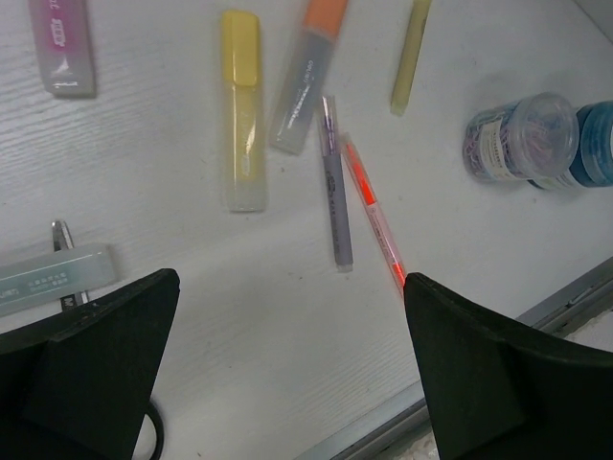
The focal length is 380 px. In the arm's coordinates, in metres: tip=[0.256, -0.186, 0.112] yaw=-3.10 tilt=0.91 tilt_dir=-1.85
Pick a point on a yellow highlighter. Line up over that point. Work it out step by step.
Yellow highlighter: at (245, 174)
Going straight down, the gripper lands at: (236, 257)
Gap right in the picture ≈ 0.002 m
Gap up in the picture ≈ 0.050 m
Picture right, in the arm's axes = (cos(yaw), sin(yaw)) = (cos(-3.10), sin(-3.10)) = (-0.999, -0.042)
Picture up, in the arm's axes = (-sin(yaw), cos(yaw)) = (0.042, -0.999)
Move = gap right · picture right + gap up · picture up = 0.002 · (-0.999, -0.042) + 0.050 · (0.042, -0.999) = (0.000, -0.050) m
Goal = tip + move = (0.256, -0.186) + (0.000, -0.050) = (0.256, -0.236) m
Distance to move = √(0.000² + (-0.050)²) = 0.050 m
Lined up already (within 0.02 m)? 0.050 ≥ 0.02, so no
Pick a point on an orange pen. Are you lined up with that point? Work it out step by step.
Orange pen: at (350, 152)
Going straight down, the gripper lands at: (236, 257)
Gap right in the picture ≈ 0.077 m
Gap up in the picture ≈ 0.070 m
Picture right, in the arm's axes = (cos(yaw), sin(yaw)) = (cos(-3.10), sin(-3.10)) = (-0.999, -0.042)
Picture up, in the arm's axes = (-sin(yaw), cos(yaw)) = (0.042, -0.999)
Move = gap right · picture right + gap up · picture up = 0.077 · (-0.999, -0.042) + 0.070 · (0.042, -0.999) = (-0.074, -0.073) m
Goal = tip + move = (0.256, -0.186) + (-0.074, -0.073) = (0.182, -0.259) m
Distance to move = √((-0.074)² + (-0.073)²) = 0.104 m
Lined up (within 0.02 m)? 0.104 ≥ 0.02, so no
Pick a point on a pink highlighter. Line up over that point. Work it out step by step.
Pink highlighter: at (58, 19)
Going straight down, the gripper lands at: (236, 257)
Gap right in the picture ≈ -0.093 m
Gap up in the picture ≈ 0.122 m
Picture right, in the arm's axes = (cos(yaw), sin(yaw)) = (cos(-3.10), sin(-3.10)) = (-0.999, -0.042)
Picture up, in the arm's axes = (-sin(yaw), cos(yaw)) = (0.042, -0.999)
Move = gap right · picture right + gap up · picture up = -0.093 · (-0.999, -0.042) + 0.122 · (0.042, -0.999) = (0.098, -0.118) m
Goal = tip + move = (0.256, -0.186) + (0.098, -0.118) = (0.354, -0.304) m
Distance to move = √(0.098² + (-0.118)²) = 0.153 m
Lined up already (within 0.02 m)? 0.153 ≥ 0.02, so no
